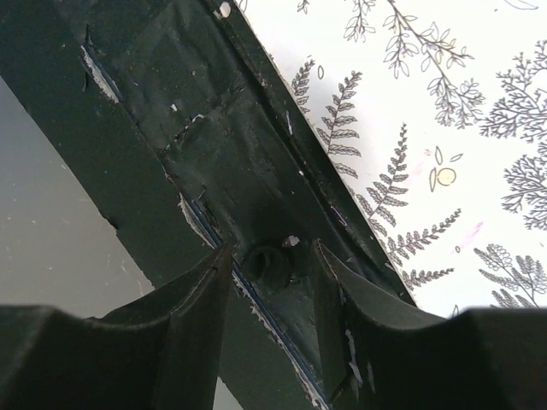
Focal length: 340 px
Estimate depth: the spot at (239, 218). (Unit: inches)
6.9 inches
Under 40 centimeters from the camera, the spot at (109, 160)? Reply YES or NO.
YES
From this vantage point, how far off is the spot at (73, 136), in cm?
18.7 centimeters
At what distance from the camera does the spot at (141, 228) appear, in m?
0.194 meters
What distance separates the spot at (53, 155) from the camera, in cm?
19.6 centimeters
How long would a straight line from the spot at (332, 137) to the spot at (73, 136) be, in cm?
14.5 centimeters
